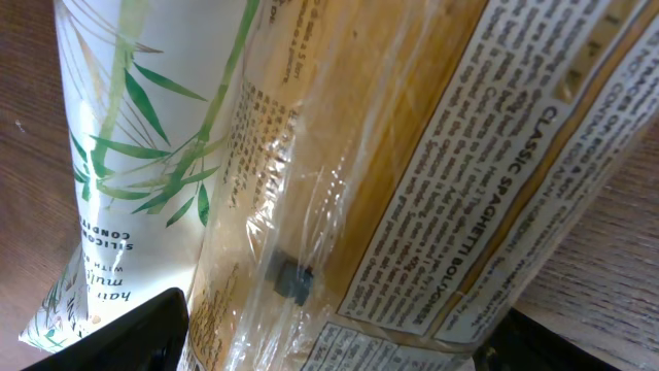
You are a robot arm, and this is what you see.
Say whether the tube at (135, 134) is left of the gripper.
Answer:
Yes
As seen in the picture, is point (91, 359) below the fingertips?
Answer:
Yes
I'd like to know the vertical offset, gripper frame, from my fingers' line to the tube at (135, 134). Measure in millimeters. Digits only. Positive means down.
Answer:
-49
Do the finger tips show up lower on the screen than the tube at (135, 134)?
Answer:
Yes
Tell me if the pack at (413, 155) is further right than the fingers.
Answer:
Yes
